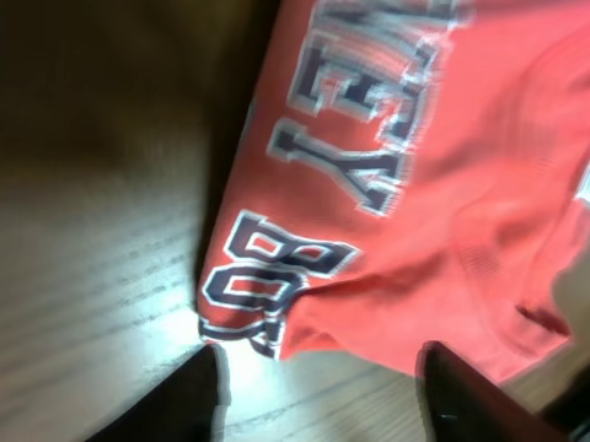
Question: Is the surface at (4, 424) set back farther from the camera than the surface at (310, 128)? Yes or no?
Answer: yes

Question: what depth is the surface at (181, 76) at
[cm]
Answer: 14.9 cm

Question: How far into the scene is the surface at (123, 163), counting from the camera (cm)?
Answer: 14.9 cm

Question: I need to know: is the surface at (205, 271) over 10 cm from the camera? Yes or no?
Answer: yes

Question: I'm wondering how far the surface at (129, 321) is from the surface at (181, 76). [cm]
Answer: 9.7 cm

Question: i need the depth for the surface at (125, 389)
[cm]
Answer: 16.9 cm

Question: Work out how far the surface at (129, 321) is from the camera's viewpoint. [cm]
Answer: 16.3 cm

